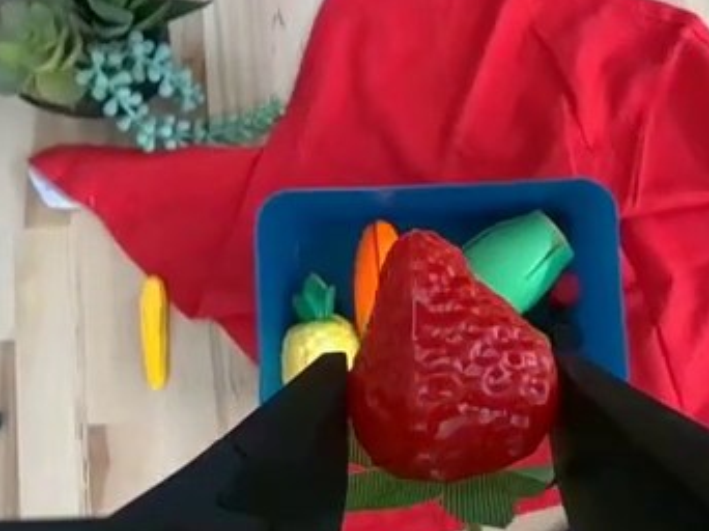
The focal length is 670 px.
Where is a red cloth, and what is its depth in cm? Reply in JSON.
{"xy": [496, 69], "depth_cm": 41.9}
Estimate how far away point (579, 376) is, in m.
0.094
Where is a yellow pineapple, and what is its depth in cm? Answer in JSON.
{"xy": [307, 334], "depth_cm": 36.3}
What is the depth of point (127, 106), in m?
0.378
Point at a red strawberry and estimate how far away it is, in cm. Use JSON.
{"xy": [455, 378], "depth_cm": 8.9}
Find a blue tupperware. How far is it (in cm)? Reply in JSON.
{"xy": [312, 222], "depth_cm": 40.0}
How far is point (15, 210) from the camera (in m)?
0.426
